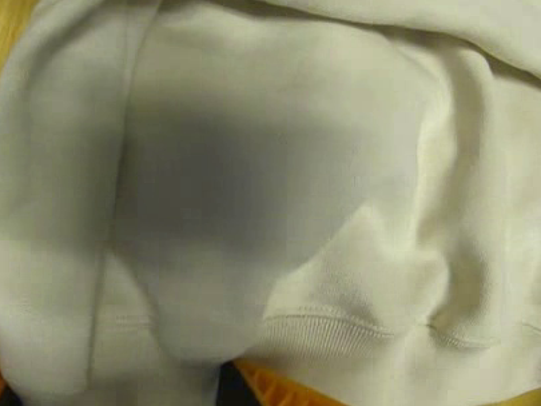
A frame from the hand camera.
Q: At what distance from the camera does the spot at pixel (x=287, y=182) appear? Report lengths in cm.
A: 14.8cm.
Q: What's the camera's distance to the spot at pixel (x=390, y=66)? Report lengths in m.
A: 0.161m.
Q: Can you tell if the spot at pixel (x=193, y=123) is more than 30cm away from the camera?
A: No.
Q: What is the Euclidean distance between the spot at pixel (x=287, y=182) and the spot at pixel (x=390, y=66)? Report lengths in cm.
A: 7.0cm.
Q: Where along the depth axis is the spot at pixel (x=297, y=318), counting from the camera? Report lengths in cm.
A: 15.6cm.
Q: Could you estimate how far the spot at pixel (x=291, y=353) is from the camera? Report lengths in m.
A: 0.156m.
